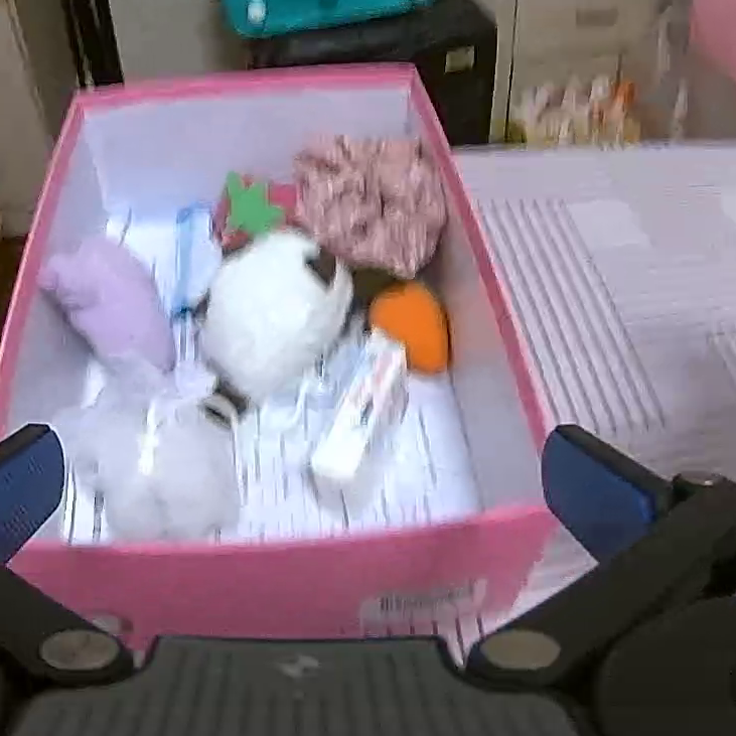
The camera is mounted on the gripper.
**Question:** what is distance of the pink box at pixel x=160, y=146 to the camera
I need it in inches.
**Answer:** 18.0

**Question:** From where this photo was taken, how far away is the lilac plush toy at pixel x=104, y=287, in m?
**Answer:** 0.362

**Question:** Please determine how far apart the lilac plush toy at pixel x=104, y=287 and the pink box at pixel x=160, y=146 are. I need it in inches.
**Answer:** 5.0

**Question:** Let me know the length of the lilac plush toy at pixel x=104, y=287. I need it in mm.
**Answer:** 78

